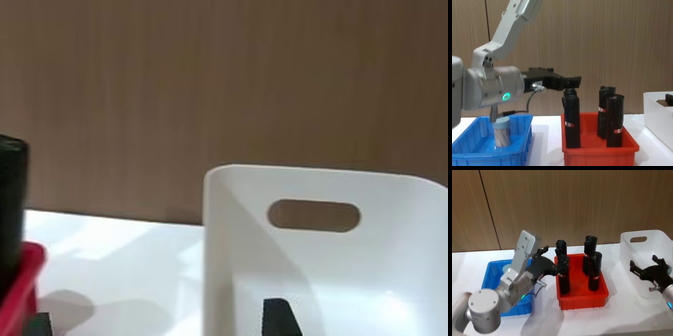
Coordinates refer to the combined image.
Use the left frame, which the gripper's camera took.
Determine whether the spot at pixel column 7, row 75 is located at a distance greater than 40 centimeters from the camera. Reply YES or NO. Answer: YES
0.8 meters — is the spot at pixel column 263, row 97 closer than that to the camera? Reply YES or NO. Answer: YES
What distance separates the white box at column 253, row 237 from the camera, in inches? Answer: 18 inches
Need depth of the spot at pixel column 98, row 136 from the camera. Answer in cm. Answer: 53 centimeters
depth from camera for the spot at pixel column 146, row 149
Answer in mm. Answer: 531 millimeters
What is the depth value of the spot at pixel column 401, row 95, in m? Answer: 0.50 meters
